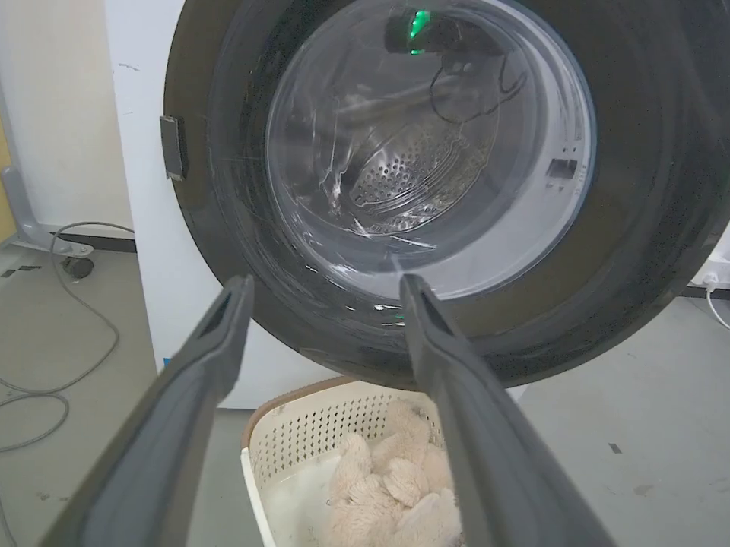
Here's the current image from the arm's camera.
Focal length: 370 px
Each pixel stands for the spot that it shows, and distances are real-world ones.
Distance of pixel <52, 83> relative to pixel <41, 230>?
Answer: 37.6 centimetres
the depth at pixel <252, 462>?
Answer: 46.3 centimetres
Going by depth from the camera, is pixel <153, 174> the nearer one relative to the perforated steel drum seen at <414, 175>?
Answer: yep
